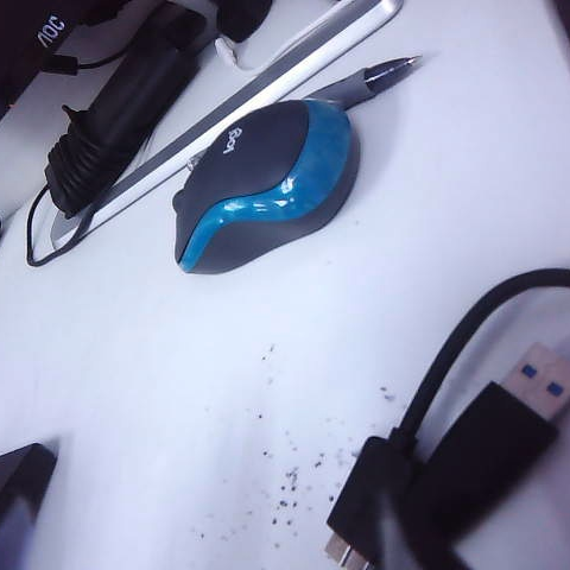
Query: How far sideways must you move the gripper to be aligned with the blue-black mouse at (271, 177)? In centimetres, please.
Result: right: 1.1
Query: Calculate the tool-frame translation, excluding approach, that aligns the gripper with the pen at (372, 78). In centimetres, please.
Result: right: 5.0 / up: 3.9
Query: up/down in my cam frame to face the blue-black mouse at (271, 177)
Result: up
